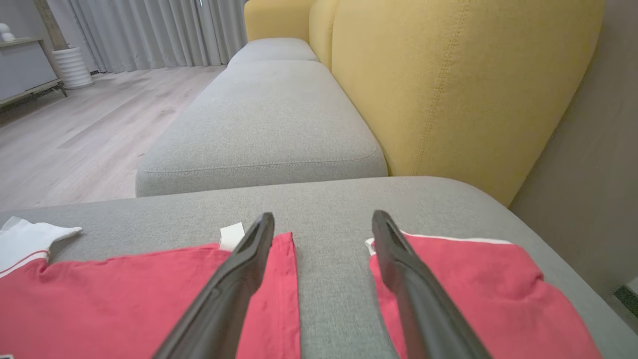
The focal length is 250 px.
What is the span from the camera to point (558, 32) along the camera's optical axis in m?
0.357

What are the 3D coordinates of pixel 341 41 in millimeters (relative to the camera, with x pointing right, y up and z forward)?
(94, 680, 1047)

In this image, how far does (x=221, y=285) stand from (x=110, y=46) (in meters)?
4.074

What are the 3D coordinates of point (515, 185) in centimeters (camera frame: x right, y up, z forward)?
(44.4, 3.1, 54.8)

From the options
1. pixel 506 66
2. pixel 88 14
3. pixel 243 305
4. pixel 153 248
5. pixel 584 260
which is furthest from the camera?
pixel 88 14

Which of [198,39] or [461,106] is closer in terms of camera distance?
[461,106]

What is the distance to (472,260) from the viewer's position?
0.735 feet

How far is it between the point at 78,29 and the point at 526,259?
421.3 centimetres

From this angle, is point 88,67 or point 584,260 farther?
point 88,67

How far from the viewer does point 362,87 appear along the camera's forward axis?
2.478 ft

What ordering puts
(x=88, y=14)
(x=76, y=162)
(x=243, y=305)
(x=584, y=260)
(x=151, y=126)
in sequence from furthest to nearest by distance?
(x=88, y=14) > (x=151, y=126) > (x=76, y=162) > (x=584, y=260) > (x=243, y=305)

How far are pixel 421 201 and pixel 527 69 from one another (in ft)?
0.958

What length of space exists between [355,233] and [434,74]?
1.063 ft

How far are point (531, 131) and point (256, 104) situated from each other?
636mm

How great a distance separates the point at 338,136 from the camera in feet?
1.850

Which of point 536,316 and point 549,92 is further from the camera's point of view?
point 549,92

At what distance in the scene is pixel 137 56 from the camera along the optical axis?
9.514ft

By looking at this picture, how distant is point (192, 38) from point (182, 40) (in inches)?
4.54

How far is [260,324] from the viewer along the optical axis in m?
0.201

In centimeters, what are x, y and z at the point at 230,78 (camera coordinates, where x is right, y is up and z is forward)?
(-35.6, 48.5, 97.5)

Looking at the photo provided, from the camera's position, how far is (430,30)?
1.342ft

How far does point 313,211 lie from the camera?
0.325m

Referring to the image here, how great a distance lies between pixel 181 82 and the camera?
2.411 m
